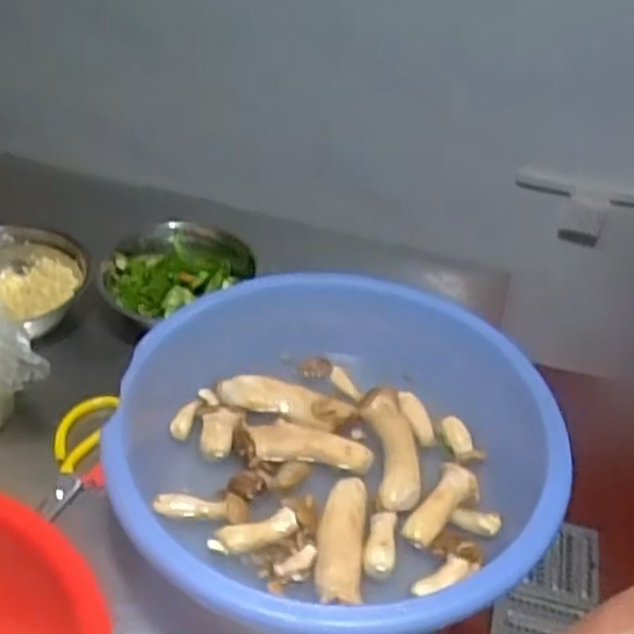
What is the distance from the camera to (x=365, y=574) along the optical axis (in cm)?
65.7

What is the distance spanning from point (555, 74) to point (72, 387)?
0.80 m

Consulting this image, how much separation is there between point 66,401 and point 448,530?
0.40m

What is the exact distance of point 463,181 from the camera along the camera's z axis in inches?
62.20

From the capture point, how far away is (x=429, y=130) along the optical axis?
1.42 m

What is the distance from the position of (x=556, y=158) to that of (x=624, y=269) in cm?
38.7

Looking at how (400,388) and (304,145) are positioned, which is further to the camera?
(304,145)

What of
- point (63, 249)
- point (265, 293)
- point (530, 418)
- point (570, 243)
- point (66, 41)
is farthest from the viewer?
point (570, 243)

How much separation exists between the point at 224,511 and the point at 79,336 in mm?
288

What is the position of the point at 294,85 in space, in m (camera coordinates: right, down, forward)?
(-0.038, -0.390, 1.333)

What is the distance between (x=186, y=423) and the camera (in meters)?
0.73

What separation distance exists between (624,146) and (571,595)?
76.1cm

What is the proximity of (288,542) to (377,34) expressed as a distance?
0.69 metres

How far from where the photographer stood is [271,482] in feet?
2.29

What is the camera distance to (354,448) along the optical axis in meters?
0.72

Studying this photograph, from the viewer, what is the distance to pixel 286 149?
160.9cm

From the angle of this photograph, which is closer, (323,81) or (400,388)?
(400,388)

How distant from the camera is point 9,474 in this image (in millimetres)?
695

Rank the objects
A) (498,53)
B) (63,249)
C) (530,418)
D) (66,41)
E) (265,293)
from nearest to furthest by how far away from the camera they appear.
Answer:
(530,418) → (265,293) → (63,249) → (498,53) → (66,41)

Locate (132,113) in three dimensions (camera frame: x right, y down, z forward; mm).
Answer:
(-348, -385, 1487)

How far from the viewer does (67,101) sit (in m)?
1.49

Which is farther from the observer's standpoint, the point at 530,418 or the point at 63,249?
the point at 63,249

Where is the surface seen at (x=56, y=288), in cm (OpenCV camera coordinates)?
(-28.1, -3.1, 84.7)
